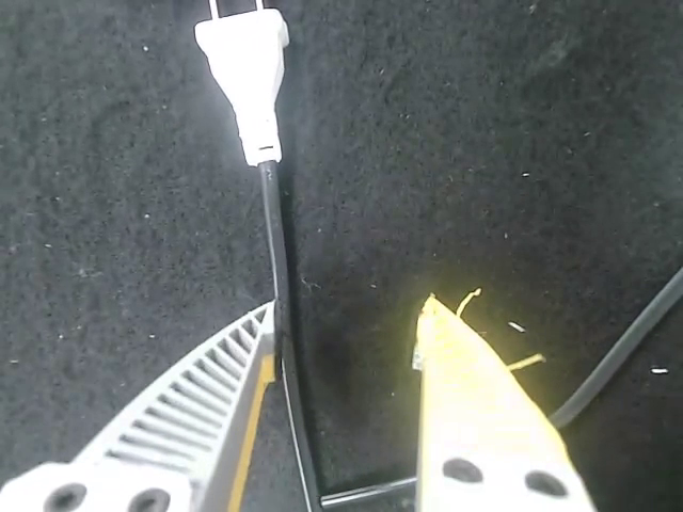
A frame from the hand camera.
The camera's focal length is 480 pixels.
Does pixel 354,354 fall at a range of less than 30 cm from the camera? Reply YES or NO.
YES.
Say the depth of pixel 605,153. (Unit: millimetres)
137 mm.
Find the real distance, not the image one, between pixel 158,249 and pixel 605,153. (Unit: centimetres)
13.3 cm.
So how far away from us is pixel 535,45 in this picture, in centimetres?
14.2 cm.
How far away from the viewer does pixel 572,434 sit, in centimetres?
13.2 cm.
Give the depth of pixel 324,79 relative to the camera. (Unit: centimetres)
14.6 cm.
